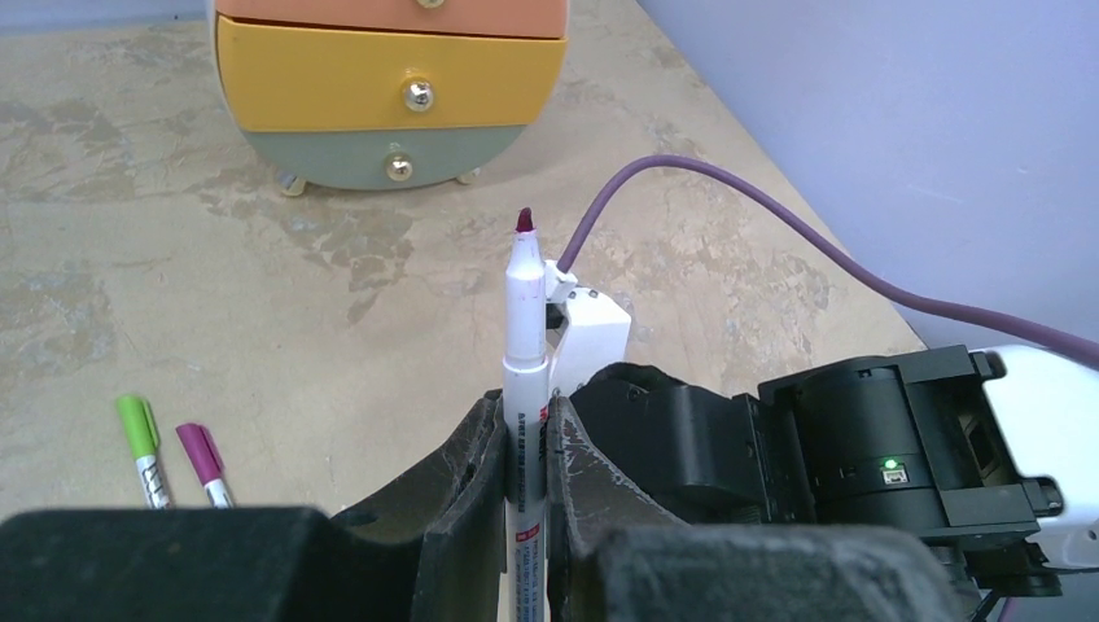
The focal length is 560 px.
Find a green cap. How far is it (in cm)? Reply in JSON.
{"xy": [135, 411], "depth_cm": 34.5}
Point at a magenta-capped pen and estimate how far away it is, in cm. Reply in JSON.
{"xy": [196, 439], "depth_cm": 34.9}
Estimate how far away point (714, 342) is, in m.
0.552
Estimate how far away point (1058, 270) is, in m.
0.576
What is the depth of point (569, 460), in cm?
10.0
